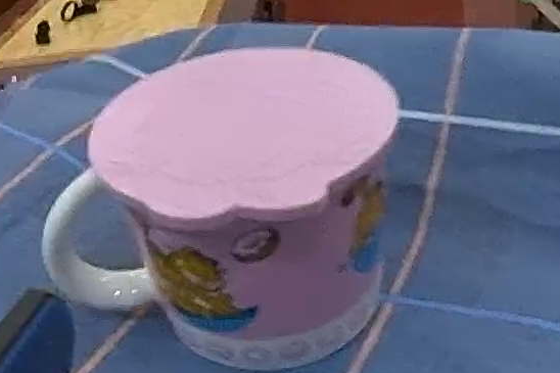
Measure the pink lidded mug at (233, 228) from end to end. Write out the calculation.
Actual size ≈ 11.6 cm
Edges: (219, 363), (252, 48)
Size in the image = √((252 - 219)² + (363 - 48)²) = 317 px
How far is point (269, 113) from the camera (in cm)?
19.9
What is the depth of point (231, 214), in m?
0.161
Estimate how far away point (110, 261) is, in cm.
24.4
